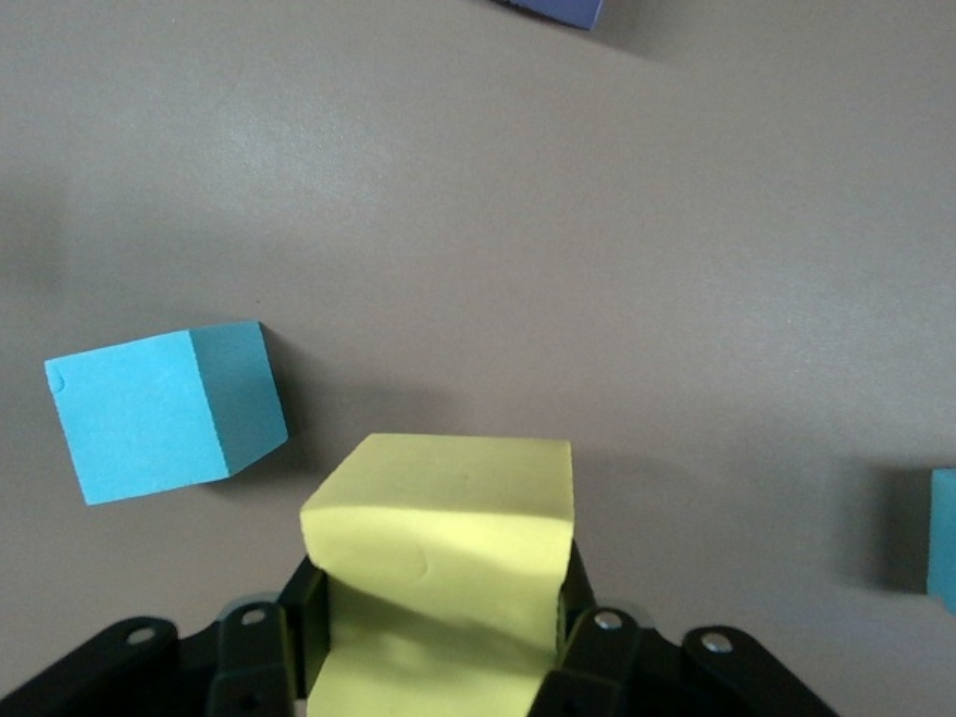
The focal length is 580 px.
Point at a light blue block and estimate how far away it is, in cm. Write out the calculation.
Pixel: (165, 410)
Endpoints: (151, 336), (185, 486)
Apparent span = sqrt((185 - 151)**2 + (486 - 336)**2) = 154 px
Physical span ~ 5.9 cm
Distance = focal length * physical span / apparent span = 580 * 5.9 / 154 = 22.2 cm
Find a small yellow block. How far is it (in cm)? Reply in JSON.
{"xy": [441, 523], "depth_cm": 12.7}
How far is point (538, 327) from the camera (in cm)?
26.6
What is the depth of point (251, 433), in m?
0.245
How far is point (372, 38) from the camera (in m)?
0.257
